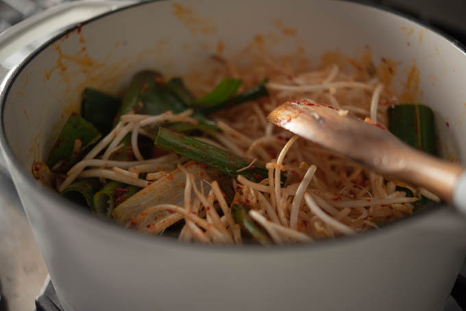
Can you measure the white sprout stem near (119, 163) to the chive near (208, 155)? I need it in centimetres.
4.4
